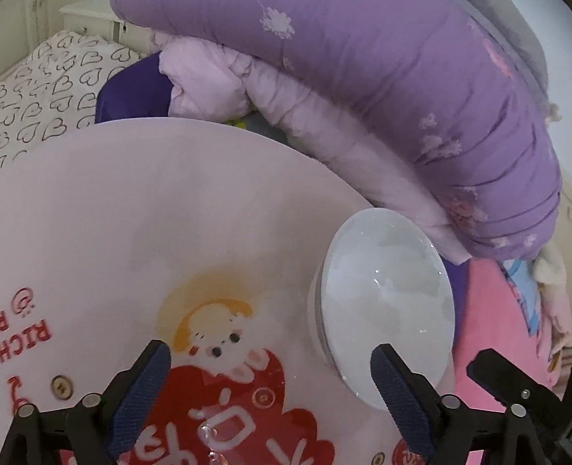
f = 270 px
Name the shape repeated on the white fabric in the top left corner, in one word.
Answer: Hearts
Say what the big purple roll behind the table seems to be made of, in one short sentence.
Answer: It seems to be made of soft, fuzzy fabric.
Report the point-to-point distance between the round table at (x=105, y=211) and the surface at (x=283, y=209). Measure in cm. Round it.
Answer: 16 cm
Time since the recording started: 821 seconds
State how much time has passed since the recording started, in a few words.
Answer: 821 seconds
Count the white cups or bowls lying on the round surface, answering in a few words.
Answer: One white cup
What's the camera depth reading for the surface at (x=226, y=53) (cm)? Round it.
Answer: 42 cm
